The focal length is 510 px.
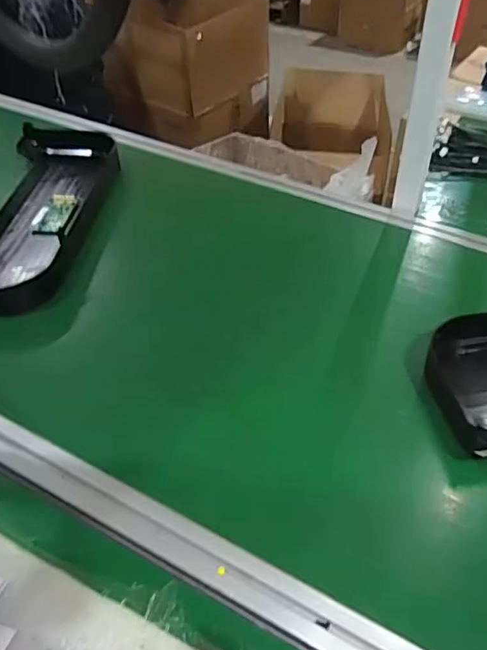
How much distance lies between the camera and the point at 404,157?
0.832 m

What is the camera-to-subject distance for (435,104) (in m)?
0.776

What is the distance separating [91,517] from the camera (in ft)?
1.521

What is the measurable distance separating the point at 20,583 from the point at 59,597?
36 mm

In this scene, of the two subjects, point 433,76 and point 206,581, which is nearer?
point 206,581

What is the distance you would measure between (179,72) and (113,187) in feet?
4.015

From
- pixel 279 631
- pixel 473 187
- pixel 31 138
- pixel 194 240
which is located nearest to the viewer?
pixel 279 631

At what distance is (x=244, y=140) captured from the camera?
5.823 feet

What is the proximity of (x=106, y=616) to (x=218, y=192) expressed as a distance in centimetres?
66.5

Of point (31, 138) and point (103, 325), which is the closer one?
point (103, 325)

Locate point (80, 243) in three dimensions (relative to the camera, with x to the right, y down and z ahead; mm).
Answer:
(-233, -109, 811)

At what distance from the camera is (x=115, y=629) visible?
1.229 feet

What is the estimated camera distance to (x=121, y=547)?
1.434 feet

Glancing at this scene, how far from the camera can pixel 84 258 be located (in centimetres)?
78.8

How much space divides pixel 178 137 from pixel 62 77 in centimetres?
49.6

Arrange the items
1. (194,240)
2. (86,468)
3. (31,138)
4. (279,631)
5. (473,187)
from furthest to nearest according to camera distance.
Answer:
(31,138)
(473,187)
(194,240)
(86,468)
(279,631)

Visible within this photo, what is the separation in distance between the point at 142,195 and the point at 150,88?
1369 mm

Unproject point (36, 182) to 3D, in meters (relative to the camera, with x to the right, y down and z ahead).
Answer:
(-0.337, -0.222, 0.942)

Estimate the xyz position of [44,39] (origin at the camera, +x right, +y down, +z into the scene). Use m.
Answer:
(-0.535, -0.767, 1.632)

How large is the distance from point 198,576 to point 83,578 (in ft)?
0.312

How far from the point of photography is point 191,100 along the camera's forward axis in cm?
198.3

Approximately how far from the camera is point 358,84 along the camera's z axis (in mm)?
2504

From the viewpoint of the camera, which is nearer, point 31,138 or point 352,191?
point 31,138
